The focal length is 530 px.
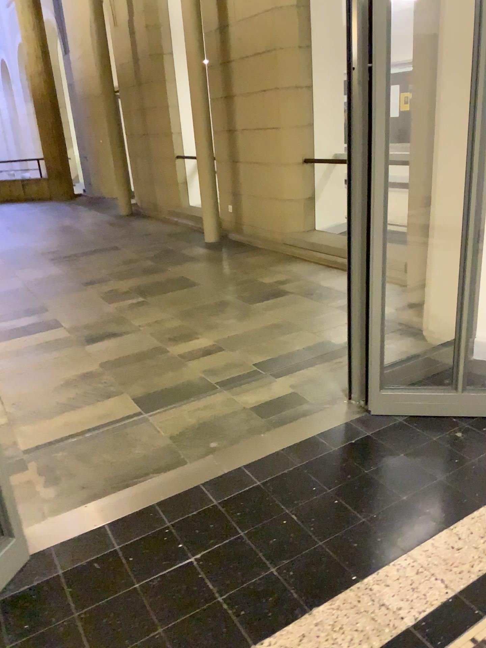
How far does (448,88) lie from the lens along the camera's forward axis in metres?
2.21

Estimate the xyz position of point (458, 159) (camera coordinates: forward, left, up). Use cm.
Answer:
(230, -93, 68)

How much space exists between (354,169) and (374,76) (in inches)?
15.6

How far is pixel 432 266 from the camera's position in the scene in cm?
314

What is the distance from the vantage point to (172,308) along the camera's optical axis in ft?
14.4

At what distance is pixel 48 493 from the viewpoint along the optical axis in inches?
87.4

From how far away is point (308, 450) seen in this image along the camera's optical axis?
2.39 meters

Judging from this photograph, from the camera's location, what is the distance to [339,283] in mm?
4809

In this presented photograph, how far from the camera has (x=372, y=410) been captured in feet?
8.68

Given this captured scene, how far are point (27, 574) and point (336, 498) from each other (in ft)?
3.73

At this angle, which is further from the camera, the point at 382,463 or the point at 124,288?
the point at 124,288

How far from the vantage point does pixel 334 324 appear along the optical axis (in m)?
3.82

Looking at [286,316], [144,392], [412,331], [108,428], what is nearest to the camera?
[108,428]

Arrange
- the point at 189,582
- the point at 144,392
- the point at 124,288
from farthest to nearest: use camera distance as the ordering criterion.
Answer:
the point at 124,288
the point at 144,392
the point at 189,582

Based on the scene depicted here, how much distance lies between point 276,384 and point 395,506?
112 cm

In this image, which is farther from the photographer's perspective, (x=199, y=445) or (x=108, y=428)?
(x=108, y=428)

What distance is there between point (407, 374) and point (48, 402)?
1.98 m

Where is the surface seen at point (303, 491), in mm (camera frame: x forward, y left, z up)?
(2127, -246, -694)

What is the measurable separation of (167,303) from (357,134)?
8.51 ft

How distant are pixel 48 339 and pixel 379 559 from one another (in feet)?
9.73

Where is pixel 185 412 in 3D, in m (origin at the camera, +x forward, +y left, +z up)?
(2.79, 0.30, -0.50)

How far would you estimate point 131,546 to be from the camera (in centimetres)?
191

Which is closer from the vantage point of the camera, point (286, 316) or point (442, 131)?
point (442, 131)
